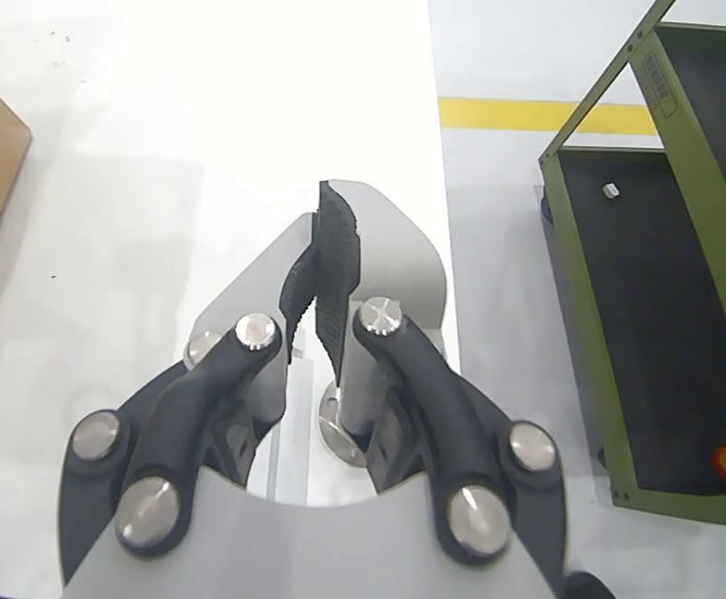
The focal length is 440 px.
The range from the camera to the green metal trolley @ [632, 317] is 34 inches.
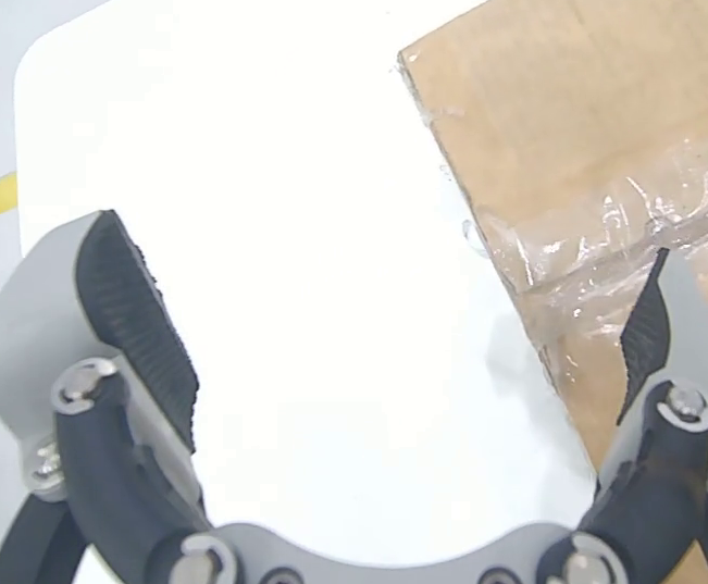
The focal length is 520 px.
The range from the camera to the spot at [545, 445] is 13 inches.
